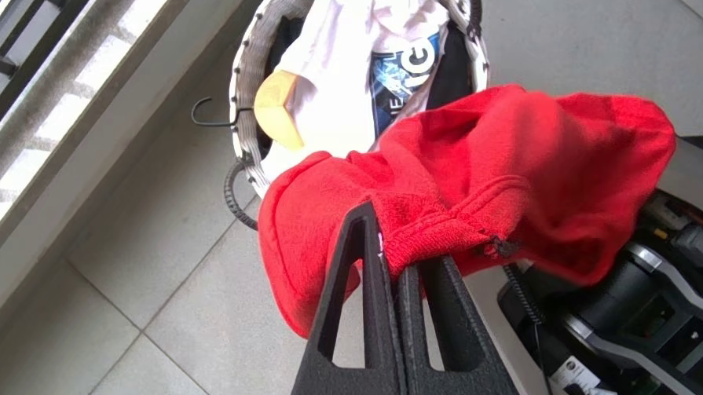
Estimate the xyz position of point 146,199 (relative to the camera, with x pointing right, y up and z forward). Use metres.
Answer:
(-0.439, -0.003, 1.095)

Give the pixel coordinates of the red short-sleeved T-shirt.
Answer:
(465, 177)

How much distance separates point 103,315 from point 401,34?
87.9 cm

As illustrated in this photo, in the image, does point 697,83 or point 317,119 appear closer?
point 317,119

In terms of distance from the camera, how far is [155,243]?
1102 millimetres

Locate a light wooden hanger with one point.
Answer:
(279, 110)

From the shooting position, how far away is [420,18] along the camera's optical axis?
0.69 m

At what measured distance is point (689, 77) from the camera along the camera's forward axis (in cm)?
102.4

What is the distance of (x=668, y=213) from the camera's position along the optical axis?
849 mm

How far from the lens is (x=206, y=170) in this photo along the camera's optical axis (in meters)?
1.09

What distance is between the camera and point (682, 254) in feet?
2.78

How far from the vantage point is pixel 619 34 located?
1027 mm

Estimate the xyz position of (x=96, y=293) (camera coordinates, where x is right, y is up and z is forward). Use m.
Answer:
(-0.562, -0.210, 1.107)

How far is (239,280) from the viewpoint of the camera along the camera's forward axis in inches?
43.38

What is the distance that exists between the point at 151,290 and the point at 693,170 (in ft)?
3.39

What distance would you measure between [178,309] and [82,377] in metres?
0.28

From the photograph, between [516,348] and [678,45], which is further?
[678,45]

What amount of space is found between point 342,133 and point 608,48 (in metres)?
0.64
